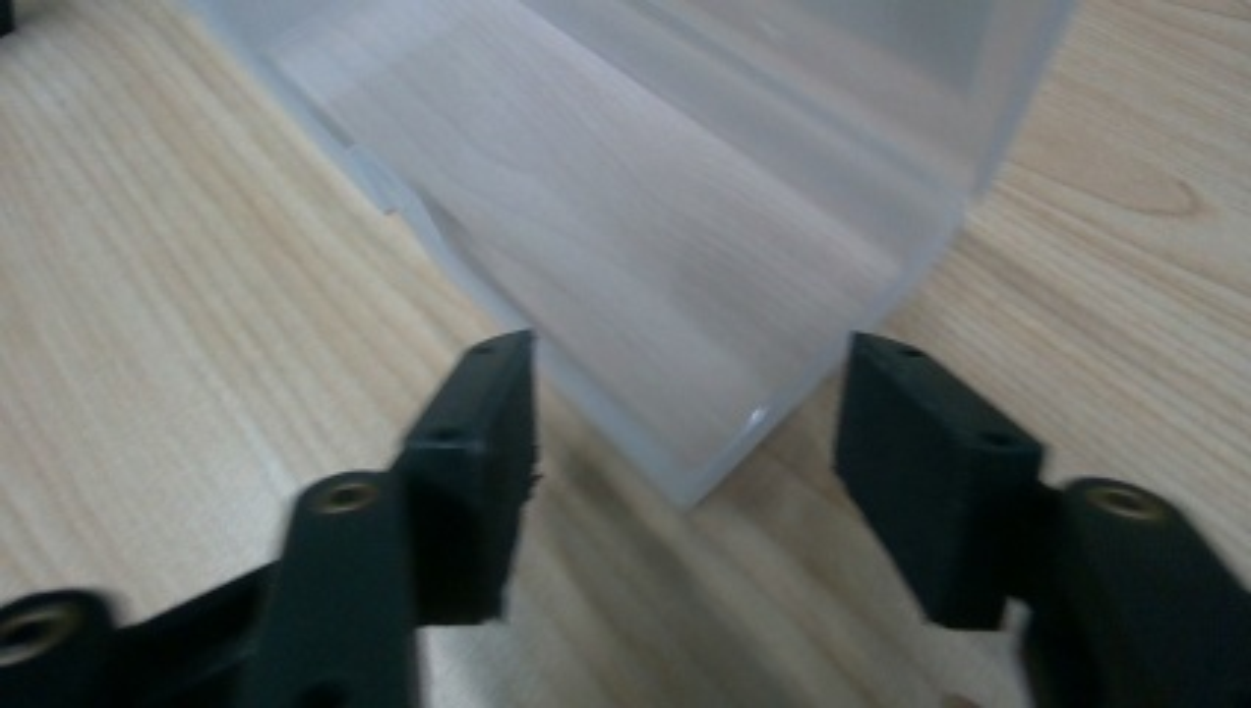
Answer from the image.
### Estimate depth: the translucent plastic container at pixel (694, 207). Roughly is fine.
139 mm

